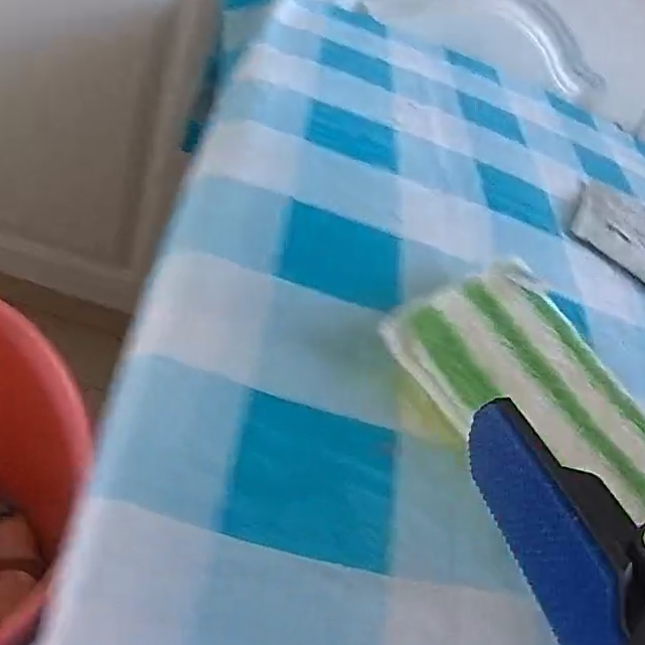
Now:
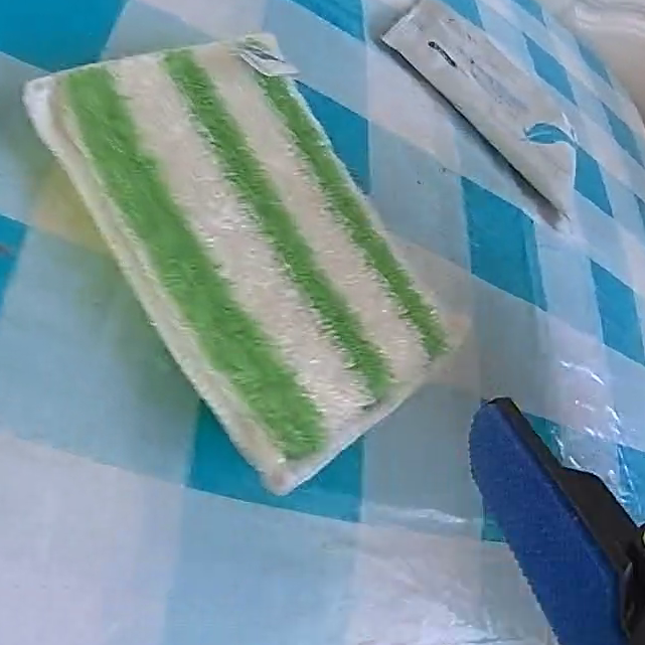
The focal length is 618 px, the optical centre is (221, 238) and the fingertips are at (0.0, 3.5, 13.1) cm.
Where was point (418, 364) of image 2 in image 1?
out of view
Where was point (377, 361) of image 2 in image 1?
out of view
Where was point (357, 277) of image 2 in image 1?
[620, 428]
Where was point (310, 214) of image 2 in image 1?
[582, 389]
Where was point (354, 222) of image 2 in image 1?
[608, 390]
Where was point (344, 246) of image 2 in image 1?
[607, 408]
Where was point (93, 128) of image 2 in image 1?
[438, 353]
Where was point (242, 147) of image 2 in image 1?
[530, 349]
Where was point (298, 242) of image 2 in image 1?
[581, 411]
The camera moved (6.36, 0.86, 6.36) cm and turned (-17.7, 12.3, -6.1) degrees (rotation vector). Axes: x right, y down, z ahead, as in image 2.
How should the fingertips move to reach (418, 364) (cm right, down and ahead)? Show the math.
Match in image 1: out of view, so can't triangulate
Depth by eye ≈ 17.0 cm
Right of the camera ≈ 5.7 cm
Down from the camera ≈ 3.7 cm
Offset = (right, down, depth) - fingertips = (5.7, 3.7, 17.0) - (0.0, 3.5, 13.1) = (5.7, 0.2, 3.9) cm
Is that point where the fingertips would close? no
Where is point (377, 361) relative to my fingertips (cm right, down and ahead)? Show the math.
Match in image 1: out of view, so can't triangulate
Depth by eye ≈ 16.3 cm
Right of the camera ≈ 4.3 cm
Down from the camera ≈ 3.4 cm
Offset = (right, down, depth) - fingertips = (4.3, 3.4, 16.3) - (0.0, 3.5, 13.1) = (4.3, -0.1, 3.2) cm
Is that point where the fingertips would close? no
